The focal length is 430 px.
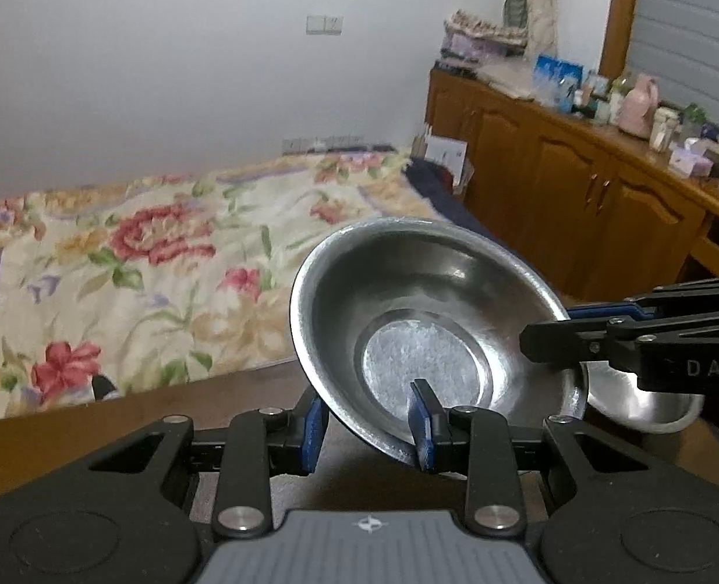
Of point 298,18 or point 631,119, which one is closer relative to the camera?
point 631,119

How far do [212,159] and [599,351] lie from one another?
6.204 ft

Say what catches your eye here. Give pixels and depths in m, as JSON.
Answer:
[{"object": "bed", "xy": [135, 265], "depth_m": 0.789}, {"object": "steel bowl", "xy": [426, 317], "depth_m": 0.208}]

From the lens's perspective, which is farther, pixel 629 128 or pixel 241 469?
pixel 629 128

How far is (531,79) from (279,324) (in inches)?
56.62

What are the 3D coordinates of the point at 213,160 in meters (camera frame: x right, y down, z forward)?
(-0.651, -0.580, 1.790)

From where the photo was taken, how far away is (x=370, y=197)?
3.633 feet

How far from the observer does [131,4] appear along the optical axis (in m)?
1.234

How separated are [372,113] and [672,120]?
1.346m

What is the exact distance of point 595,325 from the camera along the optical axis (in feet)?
0.547

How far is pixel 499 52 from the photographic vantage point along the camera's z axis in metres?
1.670

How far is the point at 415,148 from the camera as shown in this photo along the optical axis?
192.6cm

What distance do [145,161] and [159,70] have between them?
40.3cm

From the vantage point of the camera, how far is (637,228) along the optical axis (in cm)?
108.3

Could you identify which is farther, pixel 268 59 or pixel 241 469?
pixel 268 59

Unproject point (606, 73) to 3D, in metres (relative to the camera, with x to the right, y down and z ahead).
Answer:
(1.001, -0.898, 1.394)

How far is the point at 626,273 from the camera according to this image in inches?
45.11

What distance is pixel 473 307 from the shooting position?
0.212m
